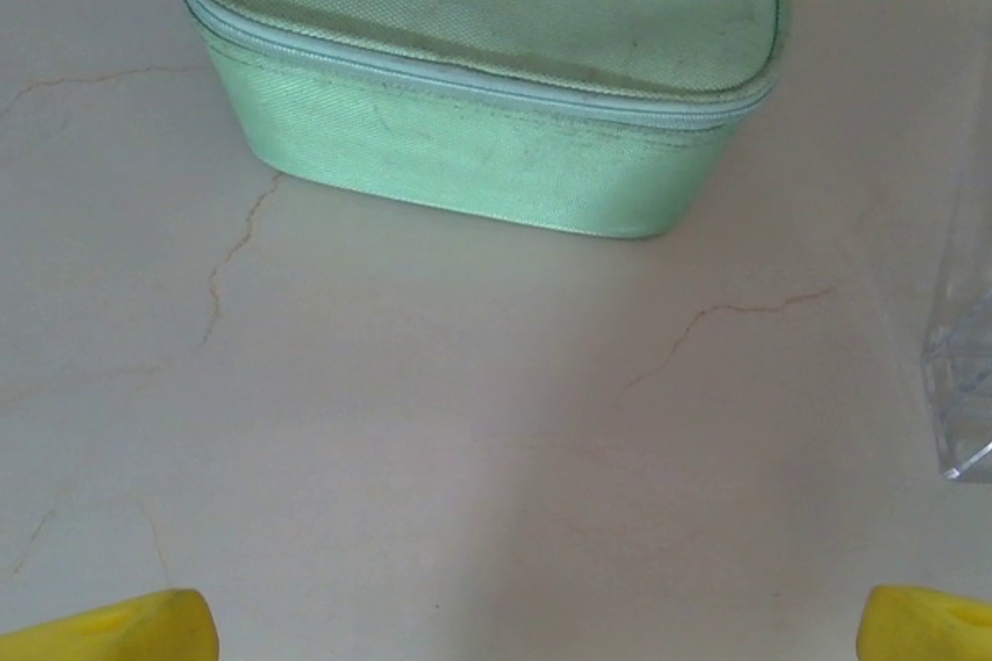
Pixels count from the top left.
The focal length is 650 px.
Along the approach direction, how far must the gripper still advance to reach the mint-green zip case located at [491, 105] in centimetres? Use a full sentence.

The forward distance from the fingertips along the tool axis to the mint-green zip case located at [491, 105] is 18.3 centimetres.

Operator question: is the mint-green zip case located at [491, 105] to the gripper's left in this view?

yes

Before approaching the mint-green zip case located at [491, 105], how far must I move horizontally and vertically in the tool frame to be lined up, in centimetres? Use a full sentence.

In the end effector's frame, pointing the fingers straight at the mint-green zip case located at [491, 105] calls for a shift of 1.5 centimetres left and 6.2 centimetres up.

